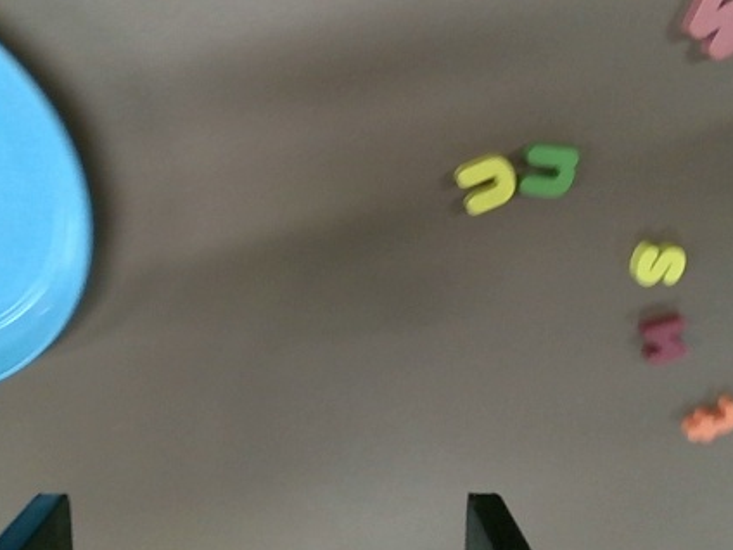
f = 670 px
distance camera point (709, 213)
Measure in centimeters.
34.0 cm
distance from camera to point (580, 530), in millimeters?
428 mm
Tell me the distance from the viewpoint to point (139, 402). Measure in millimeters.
350 mm
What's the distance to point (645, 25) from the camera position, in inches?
11.6 in
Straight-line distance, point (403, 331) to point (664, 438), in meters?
0.174 m
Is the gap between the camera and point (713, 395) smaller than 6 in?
no
